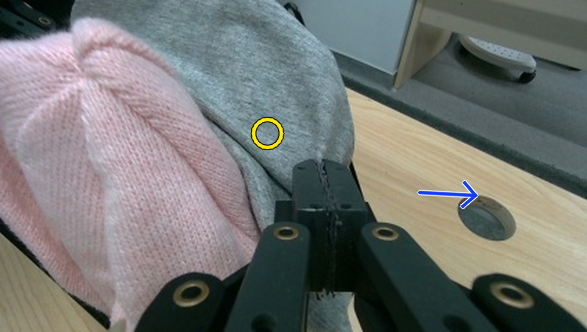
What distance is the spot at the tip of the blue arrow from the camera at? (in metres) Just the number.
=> 0.295
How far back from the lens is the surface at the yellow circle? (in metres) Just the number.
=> 0.133
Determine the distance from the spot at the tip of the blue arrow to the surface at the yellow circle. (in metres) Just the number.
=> 0.254
